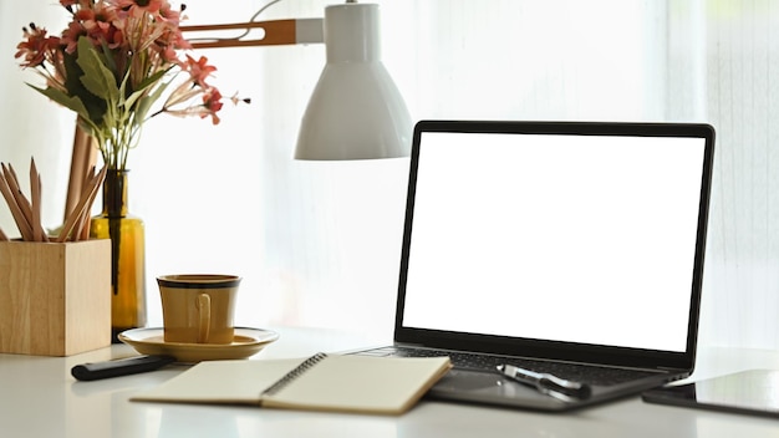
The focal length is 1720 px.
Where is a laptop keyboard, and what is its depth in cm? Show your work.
Pixel: (523, 363)
Opposite edges: (361, 351), (655, 373)
Span in the image = √((655 − 361)² + (373 − 351)²) = 295 px
True span ≈ 26.9 cm
Distance from the camera = focal length × true span / span in the image = 1720 × 26.9 / 295 = 156.8 cm
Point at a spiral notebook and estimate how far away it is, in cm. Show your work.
Pixel: (307, 383)
Opposite edges: (131, 398), (444, 373)
Span in the image = √((444 − 131)² + (398 − 373)²) = 314 px
True span ≈ 27.4 cm
Distance from the camera = focal length × true span / span in the image = 1720 × 27.4 / 314 = 150.1 cm
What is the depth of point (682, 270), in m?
1.586
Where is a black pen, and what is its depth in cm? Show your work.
Pixel: (120, 367)
Opposite edges: (71, 373), (174, 360)
Span in the image = √((174 − 71)² + (373 − 360)²) = 104 px
True span ≈ 9.7 cm
Distance from the camera = focal length × true span / span in the image = 1720 × 9.7 / 104 = 160.4 cm
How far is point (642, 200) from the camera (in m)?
1.616
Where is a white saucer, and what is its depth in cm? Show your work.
Pixel: (198, 350)
Opposite edges: (120, 340), (276, 339)
Span in the image = √((276 − 120)² + (340 − 339)²) = 156 px
True span ≈ 15.3 cm
Distance from the camera = focal length × true span / span in the image = 1720 × 15.3 / 156 = 168.7 cm
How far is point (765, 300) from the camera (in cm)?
244.9
